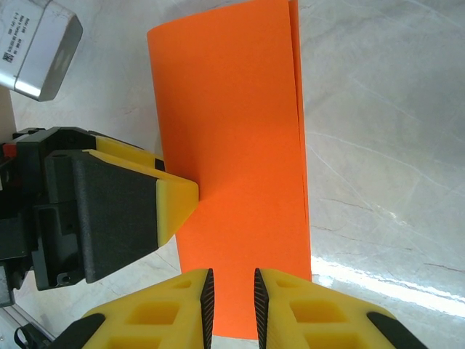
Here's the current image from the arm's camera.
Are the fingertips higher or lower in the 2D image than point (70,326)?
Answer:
Higher.
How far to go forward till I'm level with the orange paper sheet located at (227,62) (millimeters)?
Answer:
93 mm.
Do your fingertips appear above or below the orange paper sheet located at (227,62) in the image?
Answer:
Below.
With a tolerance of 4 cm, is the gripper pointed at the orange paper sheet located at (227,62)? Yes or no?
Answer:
No.
